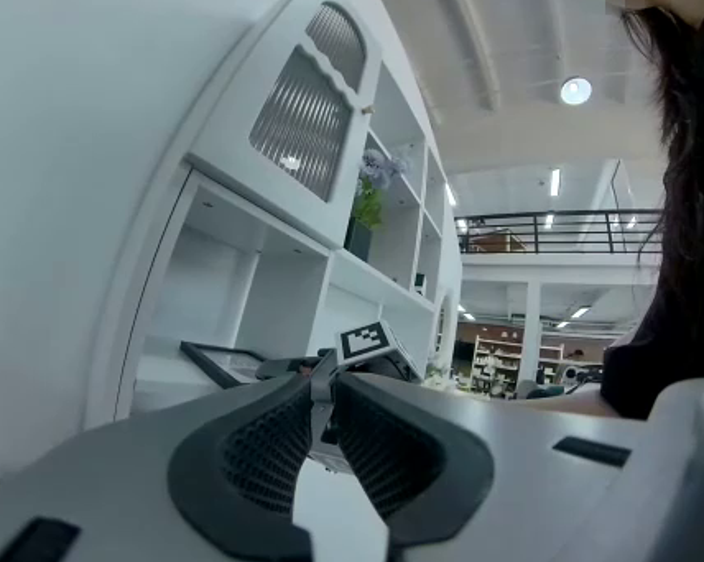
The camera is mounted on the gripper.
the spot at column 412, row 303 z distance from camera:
34.9 in
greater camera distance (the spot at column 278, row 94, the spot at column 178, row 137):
the spot at column 278, row 94
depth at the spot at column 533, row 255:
146.9 in
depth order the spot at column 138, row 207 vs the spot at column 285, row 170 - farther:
the spot at column 285, row 170
